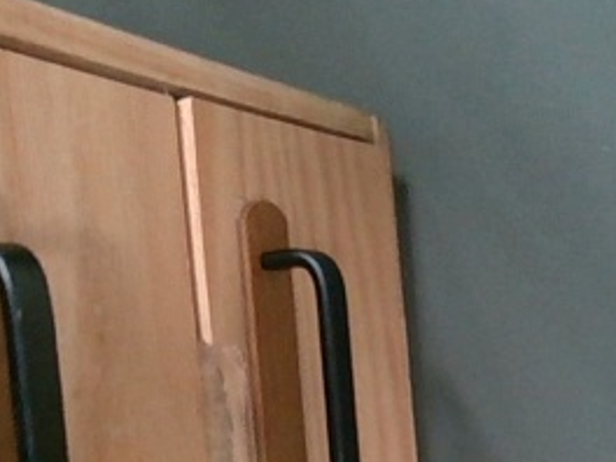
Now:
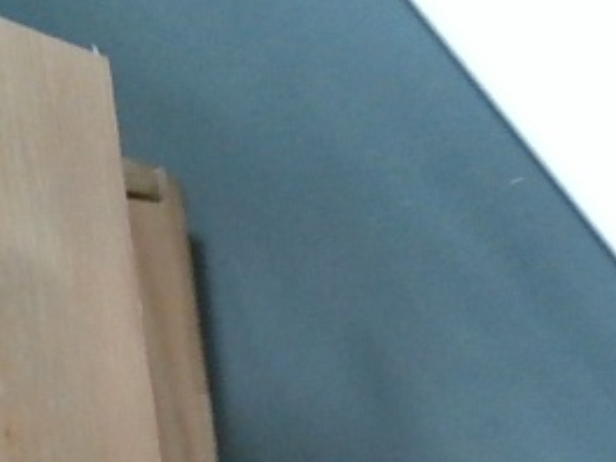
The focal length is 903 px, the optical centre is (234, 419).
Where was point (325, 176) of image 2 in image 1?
[534, 127]
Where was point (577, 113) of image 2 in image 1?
out of view
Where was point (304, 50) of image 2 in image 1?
[521, 12]
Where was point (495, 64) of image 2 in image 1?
out of view
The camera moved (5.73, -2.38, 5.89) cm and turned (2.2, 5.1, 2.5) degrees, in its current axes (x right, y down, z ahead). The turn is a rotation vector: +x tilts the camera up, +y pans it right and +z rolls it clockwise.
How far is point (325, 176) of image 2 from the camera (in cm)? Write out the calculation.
In image 1: (534, 127)
Lens distortion: small
With the camera's turn undone = (534, 127) rotated by (-2.2, -5.1, -2.5) degrees = (433, 161)
Parallax in x = 433 - 325 = 108 px
Pixels from centre = 433 - 234 = 199 px
Depth = (focal length * move right - pixels from centre * move ahead) / parallax = (903 * 5.73 - 199 * 5.89) / 108 = (5174.19 - 1172.11) / 108 = 4002.08 / 108 = 37.1 cm
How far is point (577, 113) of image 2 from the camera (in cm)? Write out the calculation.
In image 1: out of view, so can't triangulate
Depth ≈ 31.4 cm
